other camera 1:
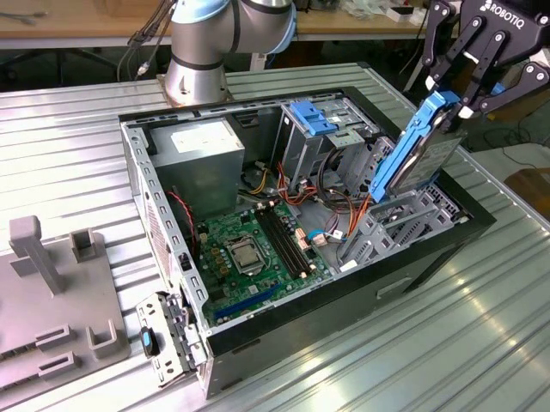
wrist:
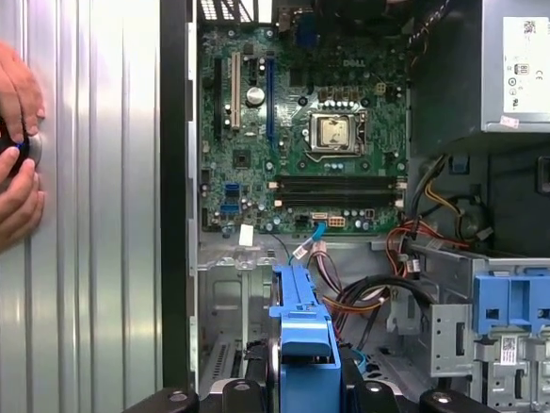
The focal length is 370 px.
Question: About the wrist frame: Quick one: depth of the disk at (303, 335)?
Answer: 5.0 inches

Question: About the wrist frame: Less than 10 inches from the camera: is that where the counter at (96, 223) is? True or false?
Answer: false

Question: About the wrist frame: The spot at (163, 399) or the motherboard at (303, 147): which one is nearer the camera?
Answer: the spot at (163, 399)

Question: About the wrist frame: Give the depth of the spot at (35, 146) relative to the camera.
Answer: 17.7 inches

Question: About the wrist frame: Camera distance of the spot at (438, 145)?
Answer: 15.3 inches

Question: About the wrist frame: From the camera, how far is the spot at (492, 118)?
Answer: 12.1 inches

